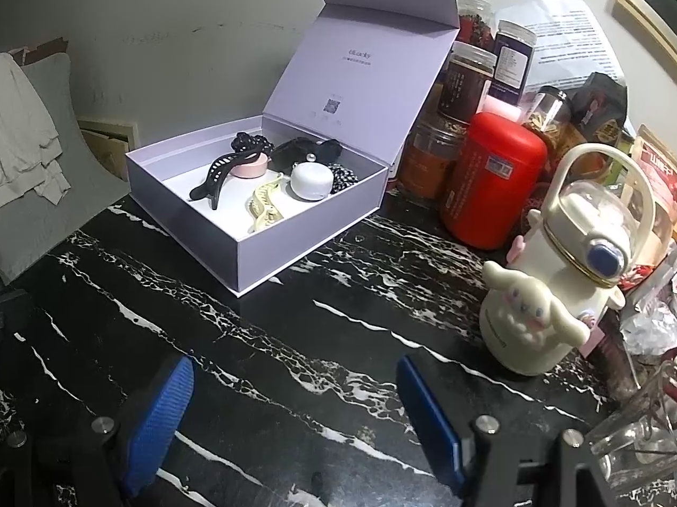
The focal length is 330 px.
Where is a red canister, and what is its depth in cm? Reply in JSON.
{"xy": [491, 179], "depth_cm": 30.3}
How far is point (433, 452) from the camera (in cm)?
7.4
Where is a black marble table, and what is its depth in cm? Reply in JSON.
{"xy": [244, 338], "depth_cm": 24.7}
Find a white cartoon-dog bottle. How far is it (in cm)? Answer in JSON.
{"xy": [563, 285], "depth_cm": 16.9}
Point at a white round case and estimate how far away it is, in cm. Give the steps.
Pixel: (311, 181)
Edge pixels: (290, 178), (332, 185)
Span in pixels = sqrt((332 - 290)**2 + (185 - 178)**2) = 43 px
Physical span ~ 5.1 cm
Distance = focal length * physical span / span in pixels = 330 * 5.1 / 43 = 39.1 cm
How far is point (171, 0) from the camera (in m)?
0.538
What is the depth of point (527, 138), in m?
0.272
